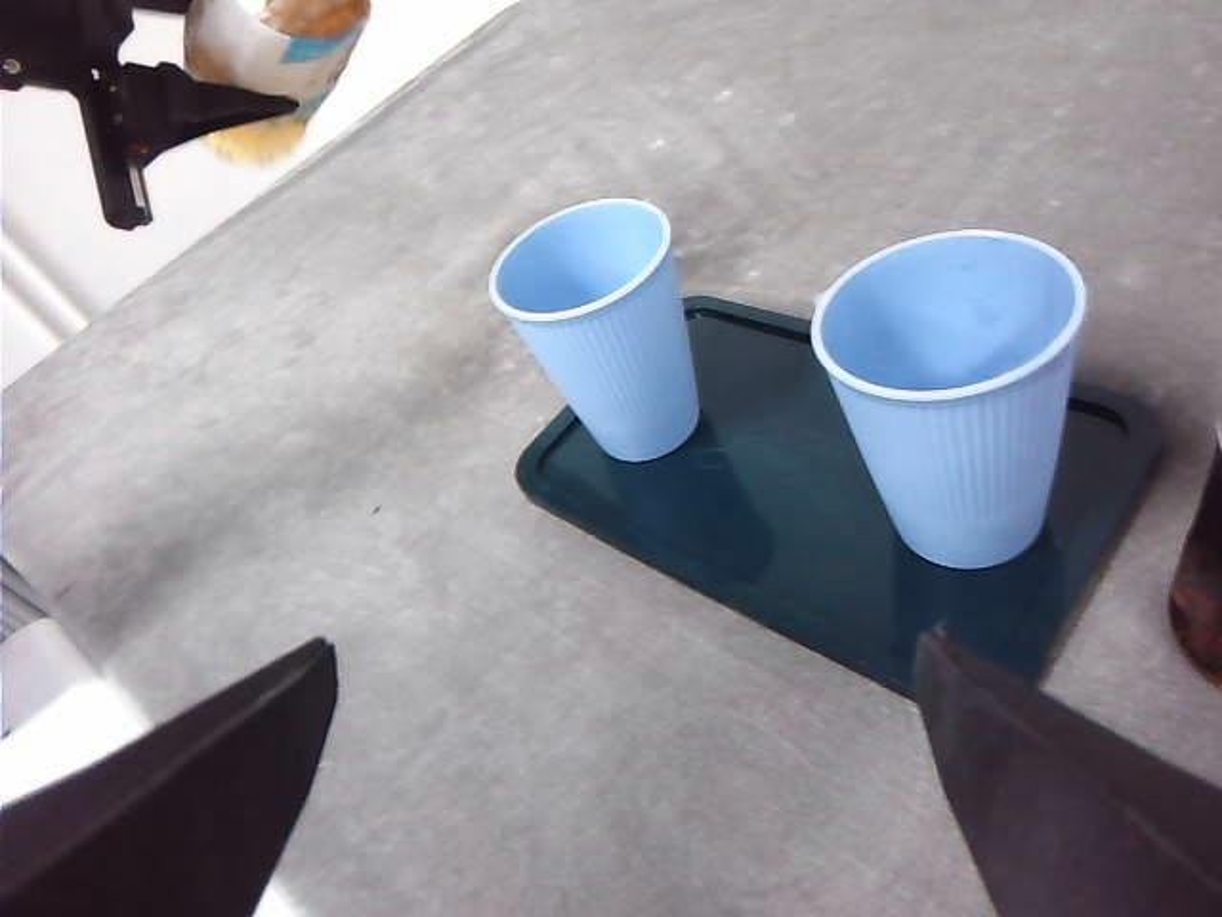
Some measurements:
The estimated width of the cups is 7.0 cm.
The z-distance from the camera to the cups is 35.7 cm.
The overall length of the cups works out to 12.1 cm.
